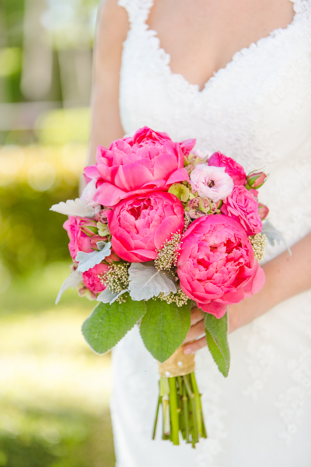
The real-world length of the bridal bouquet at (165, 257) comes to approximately 13 inches.
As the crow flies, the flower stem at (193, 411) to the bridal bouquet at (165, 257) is 10 inches.
